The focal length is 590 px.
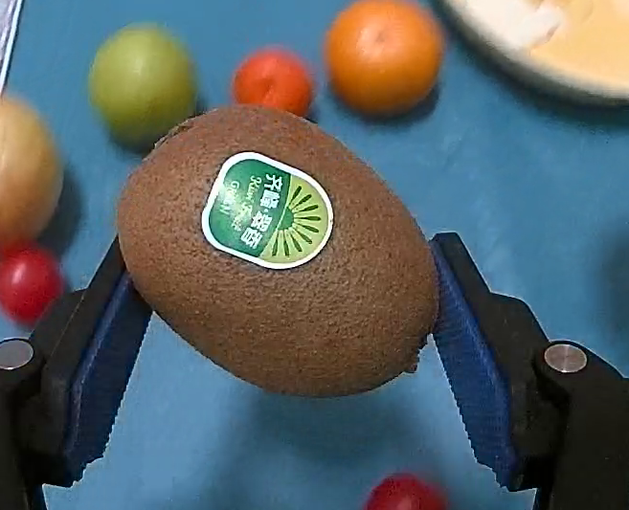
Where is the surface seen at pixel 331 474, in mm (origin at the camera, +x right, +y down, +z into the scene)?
(7, 88, 224)

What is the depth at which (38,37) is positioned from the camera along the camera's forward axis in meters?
0.30

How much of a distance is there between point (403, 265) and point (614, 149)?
244 millimetres

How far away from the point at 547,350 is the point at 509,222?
197mm

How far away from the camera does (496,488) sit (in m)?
0.22

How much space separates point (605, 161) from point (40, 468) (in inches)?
11.71

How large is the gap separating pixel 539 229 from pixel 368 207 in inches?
7.64

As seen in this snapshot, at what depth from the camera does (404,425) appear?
0.765 ft

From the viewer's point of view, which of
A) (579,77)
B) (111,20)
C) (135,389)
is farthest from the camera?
(111,20)

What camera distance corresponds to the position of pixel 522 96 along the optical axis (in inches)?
11.84

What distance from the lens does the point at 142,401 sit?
231 mm

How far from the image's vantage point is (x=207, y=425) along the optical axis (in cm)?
22.9

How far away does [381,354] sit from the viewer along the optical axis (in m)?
0.10

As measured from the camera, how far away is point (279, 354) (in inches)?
3.90

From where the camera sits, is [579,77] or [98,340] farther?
[579,77]

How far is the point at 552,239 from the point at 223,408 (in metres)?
0.17

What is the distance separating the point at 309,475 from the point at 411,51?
0.19 m

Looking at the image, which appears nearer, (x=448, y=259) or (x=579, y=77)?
(x=448, y=259)

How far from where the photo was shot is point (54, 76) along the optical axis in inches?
11.48

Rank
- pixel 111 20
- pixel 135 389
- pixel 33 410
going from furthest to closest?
1. pixel 111 20
2. pixel 135 389
3. pixel 33 410

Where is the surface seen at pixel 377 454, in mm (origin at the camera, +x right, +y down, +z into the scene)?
(25, 82, 228)

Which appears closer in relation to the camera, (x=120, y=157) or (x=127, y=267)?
(x=127, y=267)

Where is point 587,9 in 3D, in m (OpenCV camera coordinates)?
(0.178, -0.147, 0.325)
